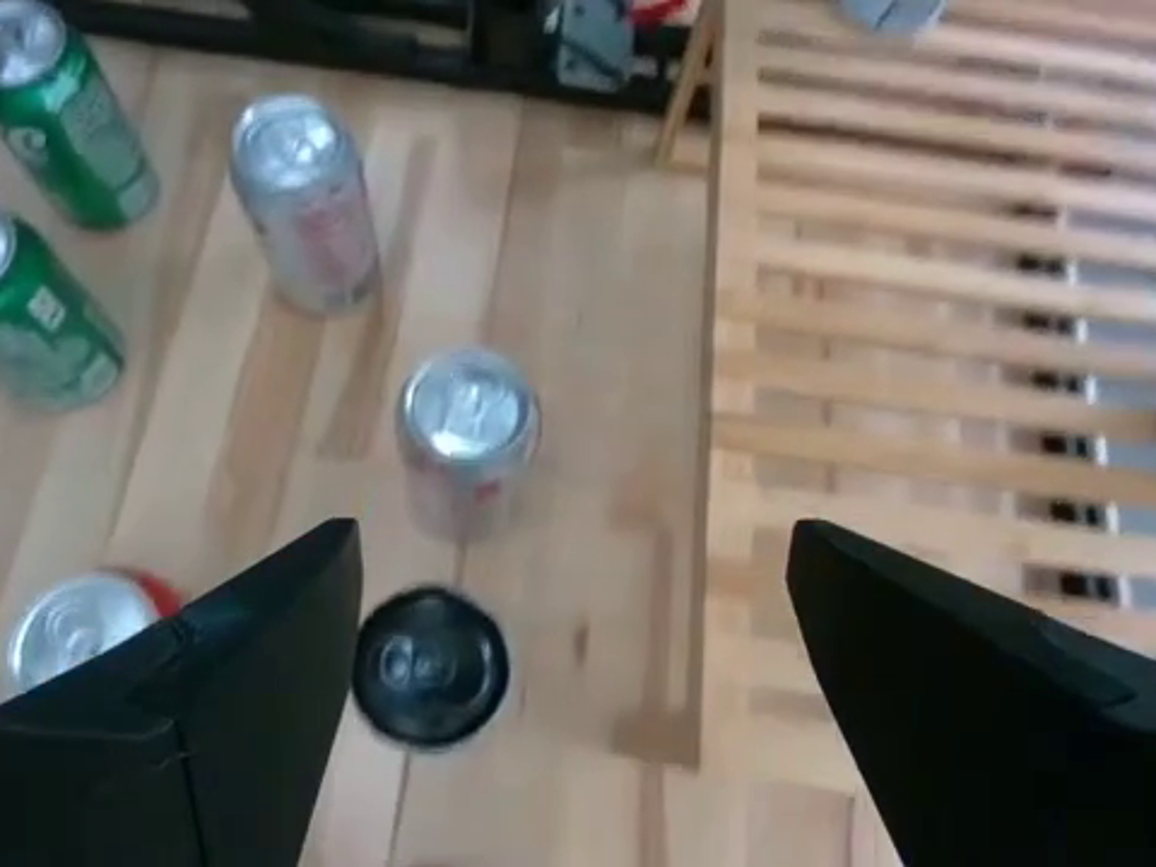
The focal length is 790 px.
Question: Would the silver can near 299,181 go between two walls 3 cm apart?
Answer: Nope

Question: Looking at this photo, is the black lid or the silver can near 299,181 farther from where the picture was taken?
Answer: silver can

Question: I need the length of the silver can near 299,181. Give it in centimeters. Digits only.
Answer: 12.2

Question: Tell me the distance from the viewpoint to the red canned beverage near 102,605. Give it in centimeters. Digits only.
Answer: 29.4

